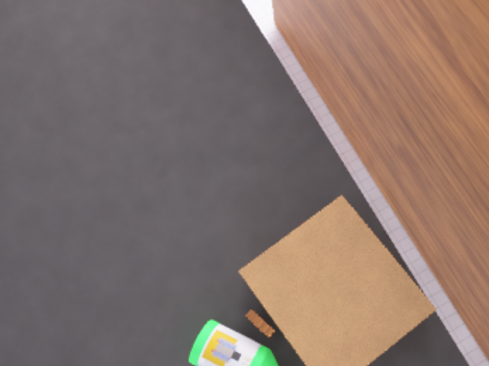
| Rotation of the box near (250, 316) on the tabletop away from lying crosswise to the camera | 43 deg |
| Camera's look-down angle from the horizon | 69 deg |
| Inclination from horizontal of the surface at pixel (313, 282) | 0 deg |
